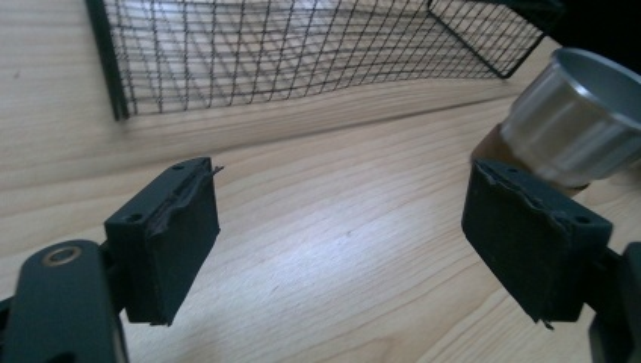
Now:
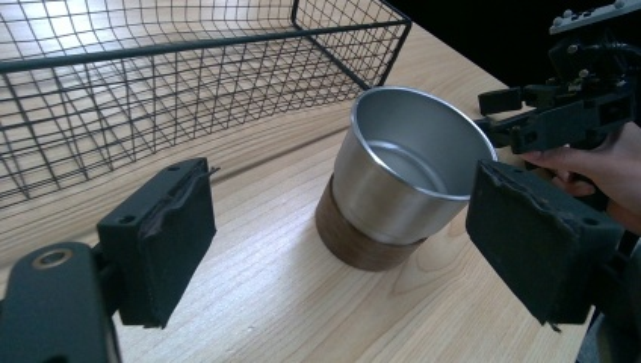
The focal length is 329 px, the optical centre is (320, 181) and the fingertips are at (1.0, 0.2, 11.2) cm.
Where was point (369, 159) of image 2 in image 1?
[574, 94]
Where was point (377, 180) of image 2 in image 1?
[572, 114]
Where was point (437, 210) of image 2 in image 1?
[618, 148]
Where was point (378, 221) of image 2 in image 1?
[555, 154]
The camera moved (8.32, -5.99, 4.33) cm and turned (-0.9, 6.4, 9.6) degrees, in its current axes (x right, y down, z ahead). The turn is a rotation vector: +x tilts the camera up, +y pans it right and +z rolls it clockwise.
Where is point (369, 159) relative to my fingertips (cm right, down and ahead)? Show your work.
In image 1: (574, 94)
Lens distortion: small
With the camera's turn undone = (574, 94) rotated by (0.9, -6.4, -9.6) degrees = (504, 59)
Shift in x = 504 − 369 = 135 px
Pixels from centre = 504 − 320 = 184 px
Depth = (focal length × move right − pixels from centre × move ahead) ÷ shift = (329 × 8.32 − 184 × 4.33) ÷ 135 = (2737.28 − 796.72) ÷ 135 = 1940.56 ÷ 135 = 14.4 cm
Right of the camera = (x − centre x) × depth ÷ focal length = (369 − 320) × 14.4 ÷ 329 = 2.1 cm
Down from the camera = (y − centre y) × depth ÷ focal length = (159 − 181) × 14.4 ÷ 329 = -1.0 cm
From the fingertips = (right, down, depth) − fingertips = (2.1, -1.0, 14.4) − (1.0, 0.2, 11.2) = (1.1, -1.2, 3.2) cm
Is that point where the fingertips would close? no
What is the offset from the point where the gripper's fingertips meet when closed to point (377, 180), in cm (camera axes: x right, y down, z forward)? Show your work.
In image 1: (572, 114)
Lens distortion: small
With the camera's turn undone = (572, 114) rotated by (0.9, -6.4, -9.6) degrees = (505, 78)
Shift in x = 505 − 377 = 128 px
Pixels from centre = 505 − 320 = 185 px
Depth = (focal length × move right − pixels from centre × move ahead) ÷ shift = (329 × 8.32 − 185 × 4.33) ÷ 128 = (2737.28 − 801.05) ÷ 128 = 1936.23 ÷ 128 = 15.1 cm
Right of the camera = (x − centre x) × depth ÷ focal length = (377 − 320) × 15.1 ÷ 329 = 2.6 cm
Down from the camera = (y − centre y) × depth ÷ focal length = (180 − 181) × 15.1 ÷ 329 = 0.0 cm
From the fingertips = (right, down, depth) − fingertips = (2.6, 0.0, 15.1) − (1.0, 0.2, 11.2) = (1.6, -0.2, 3.9) cm
Is that point where the fingertips would close? no
